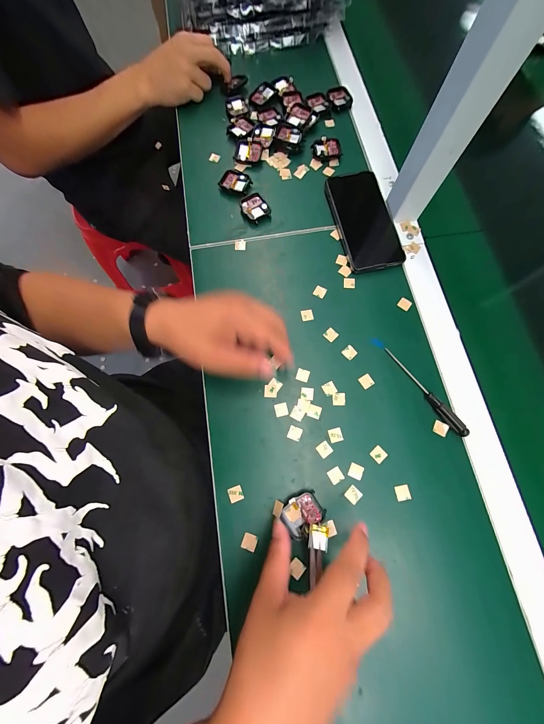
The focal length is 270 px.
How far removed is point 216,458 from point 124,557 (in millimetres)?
119

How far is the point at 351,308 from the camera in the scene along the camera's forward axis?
0.365 metres

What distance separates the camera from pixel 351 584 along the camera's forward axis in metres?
0.212

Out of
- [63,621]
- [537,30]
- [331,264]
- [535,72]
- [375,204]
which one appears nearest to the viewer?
[63,621]

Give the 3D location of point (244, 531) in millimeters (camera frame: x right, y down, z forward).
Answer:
(-30, 188, 293)

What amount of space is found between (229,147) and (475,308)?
892 millimetres

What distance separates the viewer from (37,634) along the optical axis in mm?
150

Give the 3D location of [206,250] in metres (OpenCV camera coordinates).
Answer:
(-0.097, -0.165, 0.394)

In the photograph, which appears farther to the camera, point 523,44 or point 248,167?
point 248,167

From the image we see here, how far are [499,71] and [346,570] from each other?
44.8 cm

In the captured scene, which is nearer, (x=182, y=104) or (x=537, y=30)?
(x=537, y=30)

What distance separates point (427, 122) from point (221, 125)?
0.331 metres

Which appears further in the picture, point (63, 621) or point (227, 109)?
point (227, 109)

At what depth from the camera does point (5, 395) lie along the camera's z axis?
184 mm

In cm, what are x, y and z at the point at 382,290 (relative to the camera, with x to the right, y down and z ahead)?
(15.4, -9.9, 36.9)

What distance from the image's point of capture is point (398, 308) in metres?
0.363

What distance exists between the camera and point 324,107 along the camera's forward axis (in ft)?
1.488

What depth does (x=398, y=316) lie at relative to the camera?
360 millimetres

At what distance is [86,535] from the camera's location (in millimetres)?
206

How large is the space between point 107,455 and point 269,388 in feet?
0.596

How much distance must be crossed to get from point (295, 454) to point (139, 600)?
19.2 cm

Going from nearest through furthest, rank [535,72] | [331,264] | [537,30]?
1. [537,30]
2. [331,264]
3. [535,72]

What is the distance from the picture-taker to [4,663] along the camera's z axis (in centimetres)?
13.6
